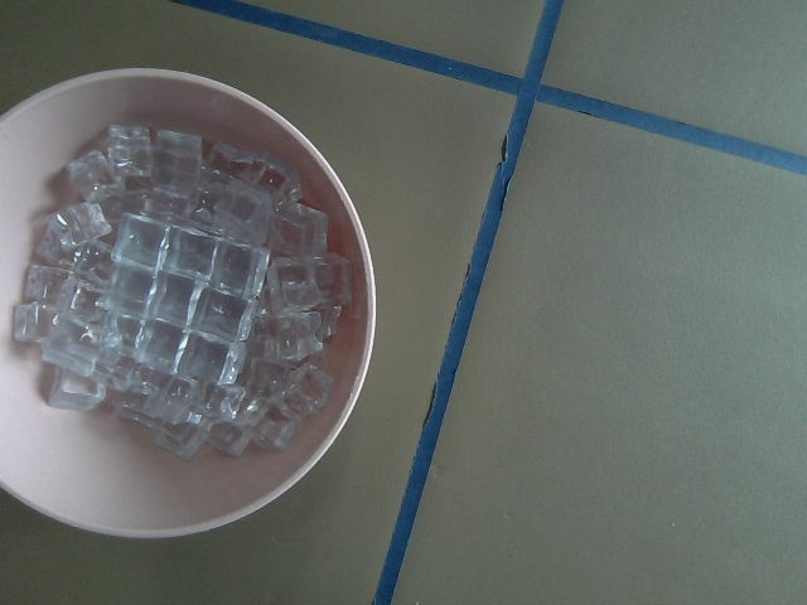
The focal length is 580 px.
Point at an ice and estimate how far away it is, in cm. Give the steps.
Location: (127, 144)
Edge pixels: (129, 126), (129, 174)
Size in pixels = 174 − 126 = 48 px
Real size ≈ 2.3 cm
Depth = focal length × real size ÷ size in pixels = 580 × 2.3 ÷ 48 = 27.8 cm
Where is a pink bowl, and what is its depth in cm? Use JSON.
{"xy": [91, 472], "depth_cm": 28.8}
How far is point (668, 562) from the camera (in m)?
0.341
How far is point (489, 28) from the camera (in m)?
0.335
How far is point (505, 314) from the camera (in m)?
0.339
